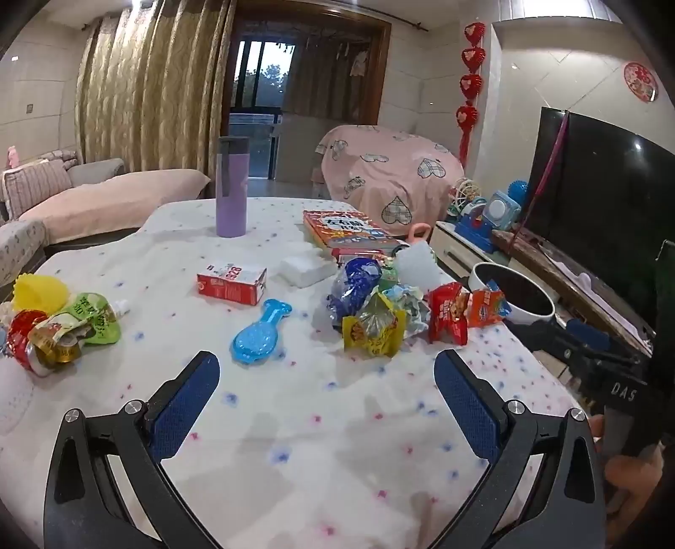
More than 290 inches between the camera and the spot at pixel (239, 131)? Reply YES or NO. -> NO
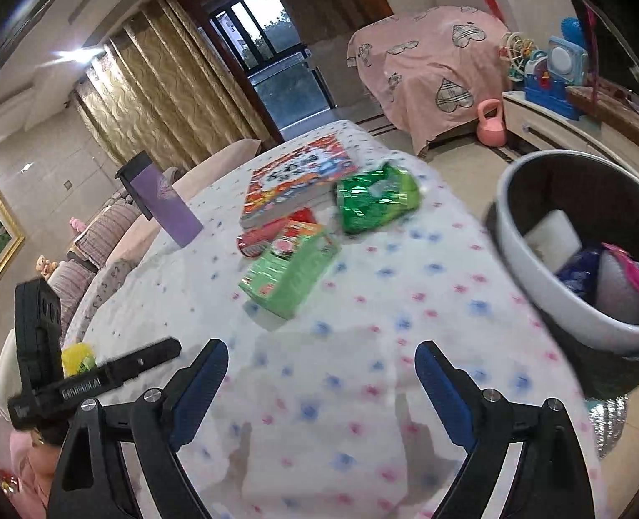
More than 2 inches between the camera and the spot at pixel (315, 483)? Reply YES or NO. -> YES
